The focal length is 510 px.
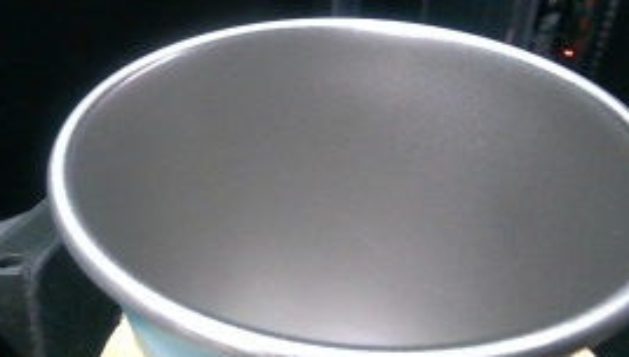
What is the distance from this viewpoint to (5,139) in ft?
3.48

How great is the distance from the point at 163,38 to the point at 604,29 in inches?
58.38

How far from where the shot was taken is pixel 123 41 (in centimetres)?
116.1

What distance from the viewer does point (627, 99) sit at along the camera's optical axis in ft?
5.59

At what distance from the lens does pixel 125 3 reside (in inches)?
44.61

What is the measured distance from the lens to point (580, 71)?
188.9cm

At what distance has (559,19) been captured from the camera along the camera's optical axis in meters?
1.86

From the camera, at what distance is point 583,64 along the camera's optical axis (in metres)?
1.87

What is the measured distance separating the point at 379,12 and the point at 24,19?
2.997 feet

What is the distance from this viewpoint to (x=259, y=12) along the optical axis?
4.558 ft

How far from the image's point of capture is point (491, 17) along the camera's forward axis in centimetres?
126.8

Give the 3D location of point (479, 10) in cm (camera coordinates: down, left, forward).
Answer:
(-41.6, -40.7, 127.9)

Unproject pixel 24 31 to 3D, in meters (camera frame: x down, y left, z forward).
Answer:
(-0.303, 0.598, 1.009)

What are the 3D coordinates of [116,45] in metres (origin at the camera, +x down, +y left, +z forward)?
(-0.308, 0.461, 1.153)
